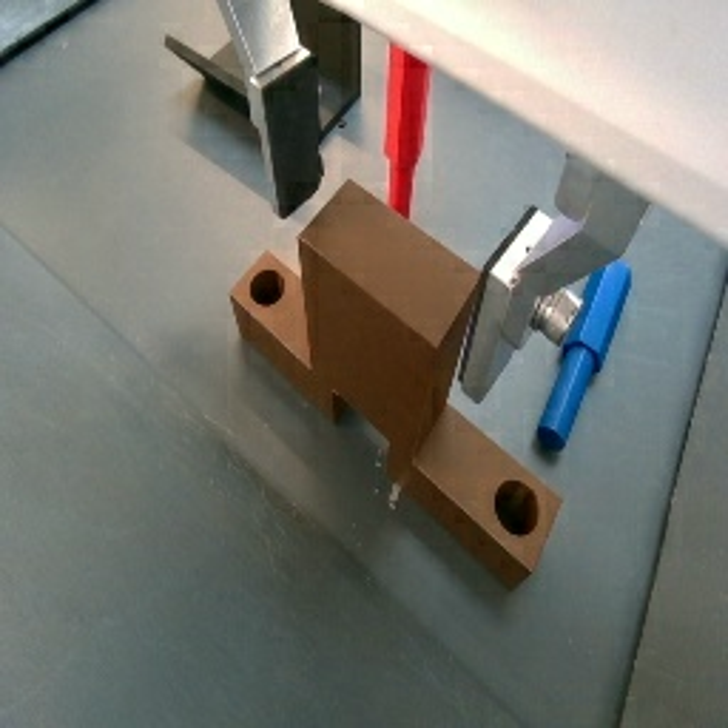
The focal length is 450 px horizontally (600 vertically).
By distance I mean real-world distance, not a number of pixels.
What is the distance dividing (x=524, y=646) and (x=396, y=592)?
60mm

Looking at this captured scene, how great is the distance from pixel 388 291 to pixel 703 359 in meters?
0.222

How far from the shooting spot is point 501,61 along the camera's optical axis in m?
0.067

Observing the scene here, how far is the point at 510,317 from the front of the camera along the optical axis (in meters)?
0.114

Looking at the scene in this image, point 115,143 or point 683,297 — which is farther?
point 115,143

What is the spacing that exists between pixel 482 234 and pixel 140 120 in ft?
0.887

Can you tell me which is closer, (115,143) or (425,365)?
(425,365)

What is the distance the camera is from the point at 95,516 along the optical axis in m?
0.159

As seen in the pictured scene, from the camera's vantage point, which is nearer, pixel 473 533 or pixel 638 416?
pixel 473 533

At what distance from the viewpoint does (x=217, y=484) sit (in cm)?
20.1

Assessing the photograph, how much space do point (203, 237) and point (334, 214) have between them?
6.47 inches

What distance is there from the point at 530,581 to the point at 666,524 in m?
0.076

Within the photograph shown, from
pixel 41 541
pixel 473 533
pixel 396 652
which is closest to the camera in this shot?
pixel 41 541

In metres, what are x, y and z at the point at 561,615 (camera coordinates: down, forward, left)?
(0.088, 0.204, -0.095)

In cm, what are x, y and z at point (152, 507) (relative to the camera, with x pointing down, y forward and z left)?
(4.3, 17.4, 8.1)

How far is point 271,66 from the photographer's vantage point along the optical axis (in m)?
0.140

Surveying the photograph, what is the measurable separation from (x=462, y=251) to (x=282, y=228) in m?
0.120

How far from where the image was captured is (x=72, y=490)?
0.536 ft

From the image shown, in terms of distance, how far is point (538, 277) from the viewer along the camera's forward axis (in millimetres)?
105

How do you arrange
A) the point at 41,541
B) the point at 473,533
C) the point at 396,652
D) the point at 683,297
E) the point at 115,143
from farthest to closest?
1. the point at 115,143
2. the point at 683,297
3. the point at 473,533
4. the point at 396,652
5. the point at 41,541

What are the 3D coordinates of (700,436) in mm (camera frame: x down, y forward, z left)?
(28, 226, -178)

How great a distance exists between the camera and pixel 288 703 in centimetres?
14.1

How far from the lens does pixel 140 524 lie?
166 millimetres
